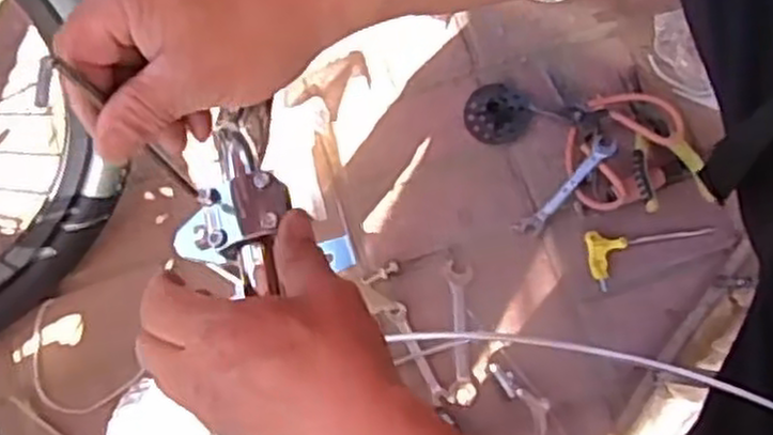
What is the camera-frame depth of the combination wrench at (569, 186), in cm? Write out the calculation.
Opposite edges: (613, 138), (522, 232)
Real size across the line of sight: about 14.9 cm
Size in the image = sqrt((613 - 522)^2 + (232 - 138)^2) = 131 px
Focal length: about 800 px
Distance from the camera = focal length * real size / size in the image = 800 * 14.9 / 131 = 91.0 cm
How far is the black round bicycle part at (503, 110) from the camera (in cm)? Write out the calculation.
Opposite edges: (463, 114), (535, 114)
Real size across the line of sight: about 8.6 cm
Size in the image = 535 - 463 = 72 px
Distance from the camera = focal length * real size / size in the image = 800 * 8.6 / 72 = 95.6 cm
